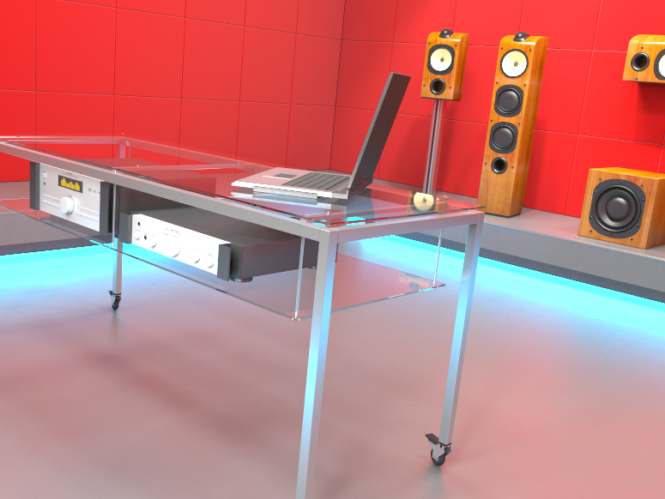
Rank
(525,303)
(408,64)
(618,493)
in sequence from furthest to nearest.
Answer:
(408,64), (525,303), (618,493)

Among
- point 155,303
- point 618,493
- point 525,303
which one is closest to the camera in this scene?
point 618,493

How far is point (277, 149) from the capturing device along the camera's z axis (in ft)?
18.5

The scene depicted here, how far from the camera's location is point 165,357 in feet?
8.29

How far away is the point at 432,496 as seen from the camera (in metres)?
1.83

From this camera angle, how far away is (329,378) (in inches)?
97.9

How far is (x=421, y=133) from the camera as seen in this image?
5.49 metres

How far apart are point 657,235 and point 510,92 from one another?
1130 millimetres

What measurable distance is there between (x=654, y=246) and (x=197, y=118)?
288cm

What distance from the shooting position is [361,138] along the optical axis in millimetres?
5864

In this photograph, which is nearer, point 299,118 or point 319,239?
point 319,239

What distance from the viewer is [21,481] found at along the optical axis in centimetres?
170

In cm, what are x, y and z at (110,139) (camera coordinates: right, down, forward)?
(-76, -37, 256)

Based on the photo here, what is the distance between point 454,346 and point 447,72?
3.11 metres

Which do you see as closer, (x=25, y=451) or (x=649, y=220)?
(x=25, y=451)

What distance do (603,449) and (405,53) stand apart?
3889 millimetres

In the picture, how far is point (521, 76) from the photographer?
14.3 ft

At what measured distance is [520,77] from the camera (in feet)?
14.3

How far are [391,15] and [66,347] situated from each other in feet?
12.7

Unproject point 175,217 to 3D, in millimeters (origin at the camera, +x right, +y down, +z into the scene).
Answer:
(-405, -83, 1947)

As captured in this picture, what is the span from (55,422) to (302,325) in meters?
1.19

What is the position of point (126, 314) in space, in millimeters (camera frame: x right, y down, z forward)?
(-800, 252, 2921)

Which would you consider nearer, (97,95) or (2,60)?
(2,60)
